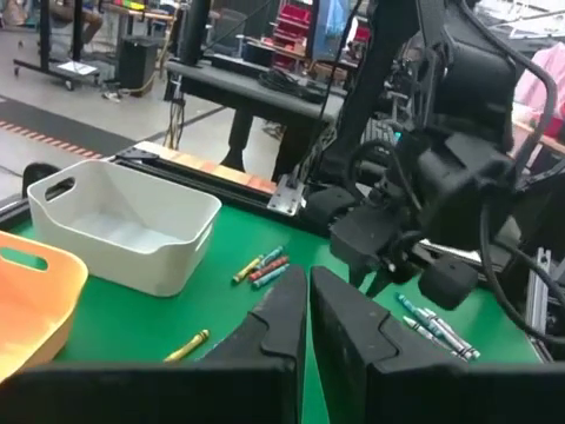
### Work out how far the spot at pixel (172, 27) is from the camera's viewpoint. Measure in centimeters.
Approx. 474.6 centimeters.

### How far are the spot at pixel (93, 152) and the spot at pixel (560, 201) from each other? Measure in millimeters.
Approx. 2802 millimeters.

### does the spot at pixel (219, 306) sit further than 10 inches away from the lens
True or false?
True.

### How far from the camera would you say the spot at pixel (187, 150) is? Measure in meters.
Approx. 3.207 meters.

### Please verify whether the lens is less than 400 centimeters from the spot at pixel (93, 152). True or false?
True.

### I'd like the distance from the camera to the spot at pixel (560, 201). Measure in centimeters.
Approx. 59.1 centimeters.

